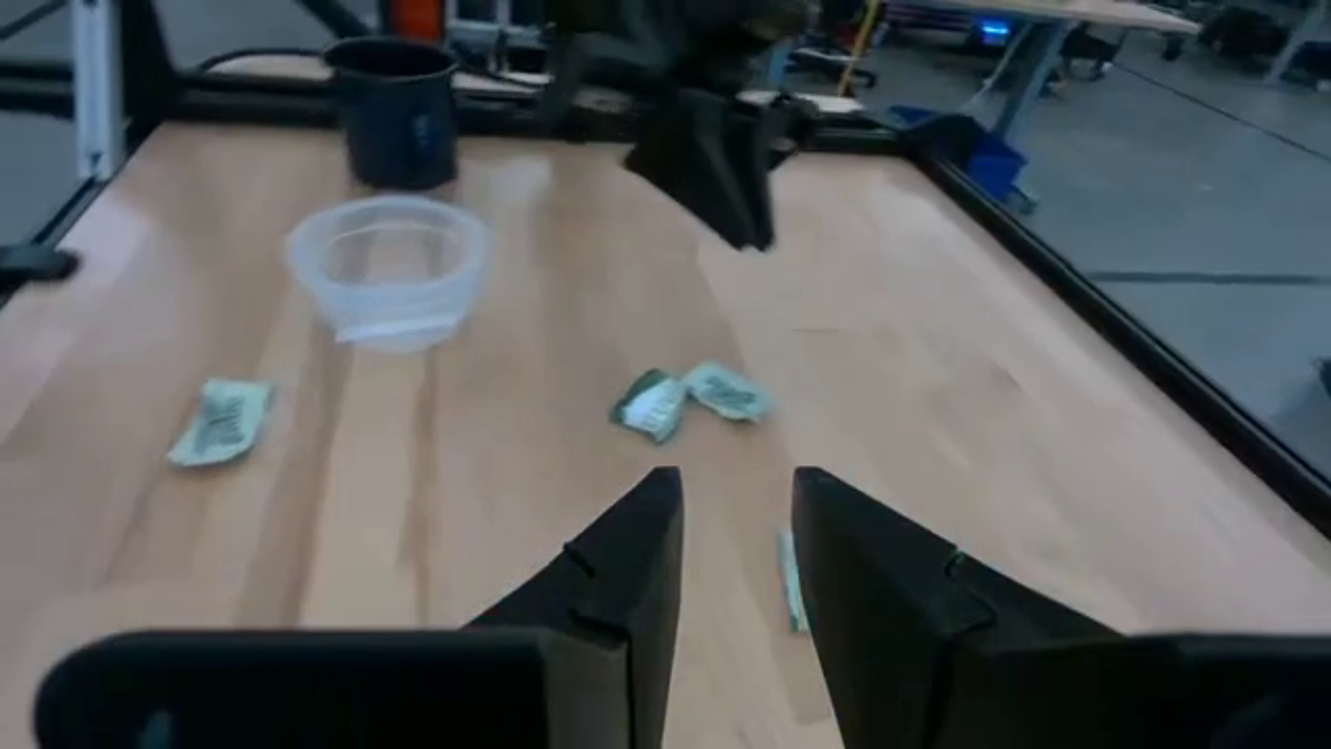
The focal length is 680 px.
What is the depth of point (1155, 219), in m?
3.14
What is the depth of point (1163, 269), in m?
2.73
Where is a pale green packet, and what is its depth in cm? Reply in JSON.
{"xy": [219, 437], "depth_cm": 32.2}
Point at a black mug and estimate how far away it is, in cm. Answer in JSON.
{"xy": [389, 71], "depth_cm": 52.3}
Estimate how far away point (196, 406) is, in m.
0.34
